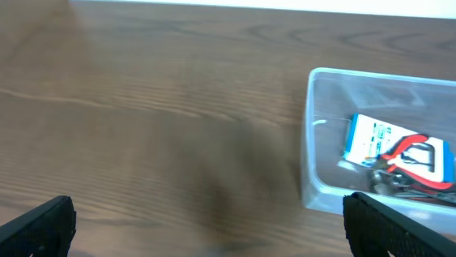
> Work out how far the container near (428, 105) is from the camera's viewpoint. I need it in cm. Roughly is fine. Return JSON.
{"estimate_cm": 40}
> Left or right: which way must the jaws travel to line up with the container near (428, 105)? Return JSON.
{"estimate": "right"}
